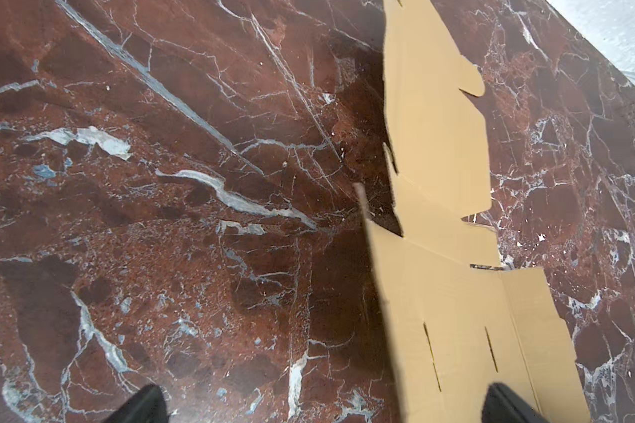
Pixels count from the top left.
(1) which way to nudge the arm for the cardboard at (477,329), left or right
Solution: Right
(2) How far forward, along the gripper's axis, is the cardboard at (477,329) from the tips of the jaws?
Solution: 17.7 cm
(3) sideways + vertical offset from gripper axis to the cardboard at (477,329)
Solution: 14.7 cm right and 15.1 cm down
